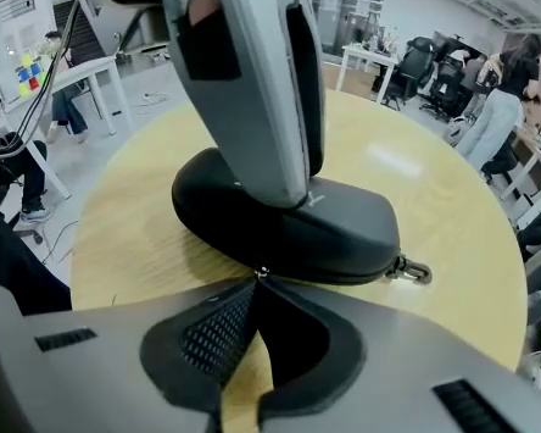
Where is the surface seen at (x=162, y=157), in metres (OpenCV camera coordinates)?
(-0.130, -0.068, 0.192)

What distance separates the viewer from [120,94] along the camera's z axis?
93.6 centimetres

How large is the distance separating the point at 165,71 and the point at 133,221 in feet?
14.14

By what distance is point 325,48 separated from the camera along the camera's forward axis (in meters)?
3.70

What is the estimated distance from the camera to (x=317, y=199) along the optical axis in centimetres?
10.5

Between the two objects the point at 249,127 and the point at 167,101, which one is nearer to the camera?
the point at 249,127

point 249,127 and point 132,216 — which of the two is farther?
point 132,216

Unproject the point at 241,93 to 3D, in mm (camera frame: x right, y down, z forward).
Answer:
(-12, -52, 66)

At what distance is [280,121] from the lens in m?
0.07

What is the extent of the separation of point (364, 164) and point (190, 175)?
203mm

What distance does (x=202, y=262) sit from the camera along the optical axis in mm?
131

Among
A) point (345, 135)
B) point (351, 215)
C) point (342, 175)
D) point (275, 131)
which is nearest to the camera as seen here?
point (275, 131)

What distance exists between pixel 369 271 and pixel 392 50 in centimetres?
425.0

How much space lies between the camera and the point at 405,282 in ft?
0.43

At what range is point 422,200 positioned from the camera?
0.605 feet

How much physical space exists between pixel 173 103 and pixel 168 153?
2565 mm

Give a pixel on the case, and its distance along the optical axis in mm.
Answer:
(335, 231), 98 mm

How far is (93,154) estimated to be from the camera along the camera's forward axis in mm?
1290
